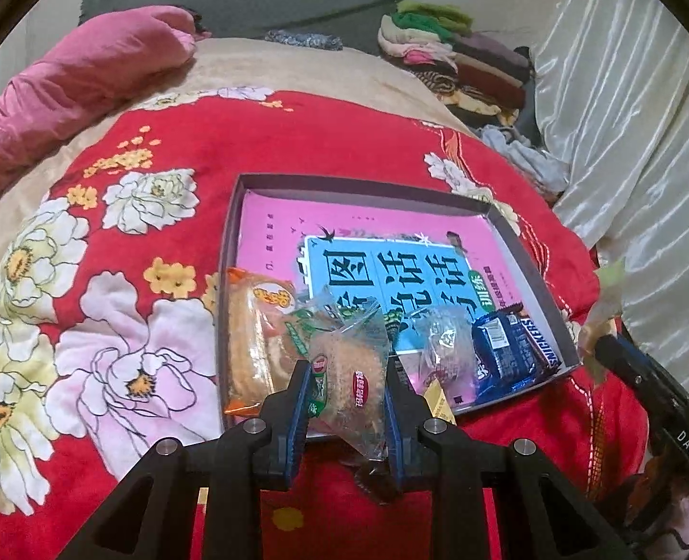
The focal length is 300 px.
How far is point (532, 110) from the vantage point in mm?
1320

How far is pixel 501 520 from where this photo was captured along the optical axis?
0.048 metres

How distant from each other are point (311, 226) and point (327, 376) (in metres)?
0.192

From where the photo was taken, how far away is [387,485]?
0.452 ft

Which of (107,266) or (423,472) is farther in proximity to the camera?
(107,266)

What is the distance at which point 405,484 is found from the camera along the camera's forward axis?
0.060 meters

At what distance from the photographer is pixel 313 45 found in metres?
1.221

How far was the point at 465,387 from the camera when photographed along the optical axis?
0.624ft

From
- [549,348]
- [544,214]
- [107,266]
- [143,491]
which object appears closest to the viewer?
[143,491]

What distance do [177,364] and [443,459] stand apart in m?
0.174

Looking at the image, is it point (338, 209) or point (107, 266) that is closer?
point (107, 266)

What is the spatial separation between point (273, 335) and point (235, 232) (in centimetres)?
10.9

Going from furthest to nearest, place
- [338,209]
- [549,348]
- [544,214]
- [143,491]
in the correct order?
[544,214]
[338,209]
[549,348]
[143,491]

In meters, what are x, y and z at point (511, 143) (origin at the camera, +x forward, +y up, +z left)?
(1.290, 0.749, -0.890)

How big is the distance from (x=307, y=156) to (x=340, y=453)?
0.334m

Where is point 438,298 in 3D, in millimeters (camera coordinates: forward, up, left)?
(251, -16, -83)

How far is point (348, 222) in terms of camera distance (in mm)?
285

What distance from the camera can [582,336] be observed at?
14.7cm

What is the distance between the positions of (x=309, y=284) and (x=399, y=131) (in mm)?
404

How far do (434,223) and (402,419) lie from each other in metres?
0.276

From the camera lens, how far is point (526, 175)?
118.9cm

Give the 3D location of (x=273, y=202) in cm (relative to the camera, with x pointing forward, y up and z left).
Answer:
(27.2, 7.4, 6.8)

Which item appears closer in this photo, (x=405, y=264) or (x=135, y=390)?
(x=135, y=390)
